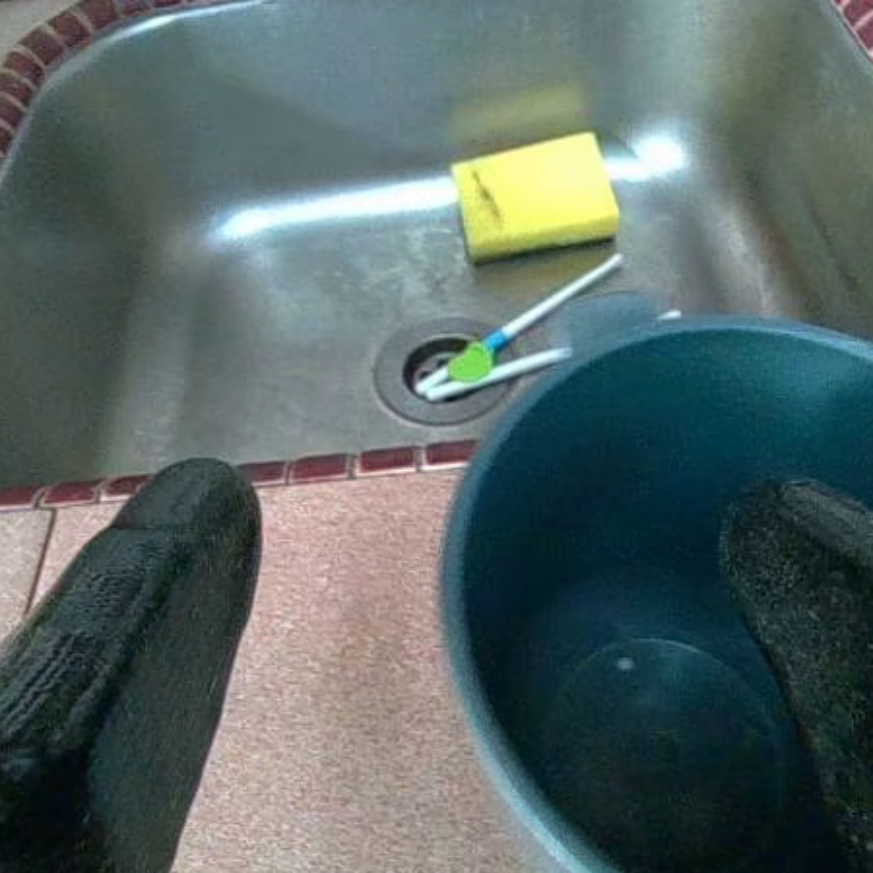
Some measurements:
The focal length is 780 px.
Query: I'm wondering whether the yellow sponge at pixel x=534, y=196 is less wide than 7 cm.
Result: no
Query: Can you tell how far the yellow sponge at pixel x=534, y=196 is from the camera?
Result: 19.1 in
